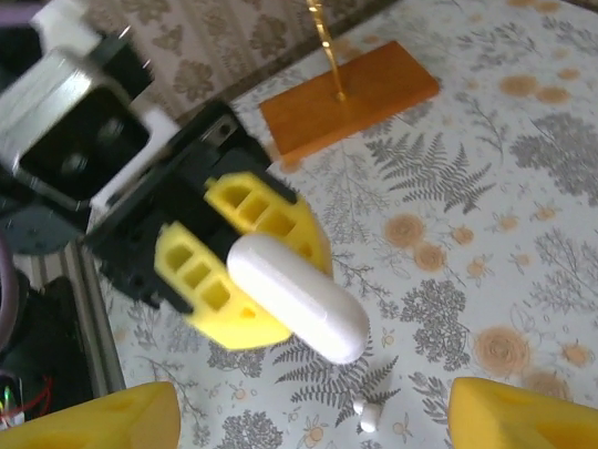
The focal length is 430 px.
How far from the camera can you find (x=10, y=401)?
0.44m

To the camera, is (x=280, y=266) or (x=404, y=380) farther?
(x=404, y=380)

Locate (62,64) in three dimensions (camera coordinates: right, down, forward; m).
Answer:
(-0.076, -0.051, 0.140)

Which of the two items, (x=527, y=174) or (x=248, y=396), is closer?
(x=248, y=396)

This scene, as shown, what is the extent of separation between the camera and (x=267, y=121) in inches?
22.99

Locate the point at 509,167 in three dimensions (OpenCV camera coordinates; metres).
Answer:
(0.219, -0.059, 0.444)

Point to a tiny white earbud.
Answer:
(369, 416)

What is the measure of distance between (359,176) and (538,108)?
214 mm

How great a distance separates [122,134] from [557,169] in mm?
423

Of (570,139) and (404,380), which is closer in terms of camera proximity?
(404,380)

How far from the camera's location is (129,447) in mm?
70

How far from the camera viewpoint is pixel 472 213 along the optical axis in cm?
42.7

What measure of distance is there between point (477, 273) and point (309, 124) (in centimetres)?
28.1

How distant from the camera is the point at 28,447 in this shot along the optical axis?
68 millimetres

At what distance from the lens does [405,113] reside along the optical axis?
21.14 inches

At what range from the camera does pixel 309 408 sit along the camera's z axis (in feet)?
1.20

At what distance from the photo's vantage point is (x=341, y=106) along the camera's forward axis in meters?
0.56

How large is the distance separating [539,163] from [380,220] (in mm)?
172
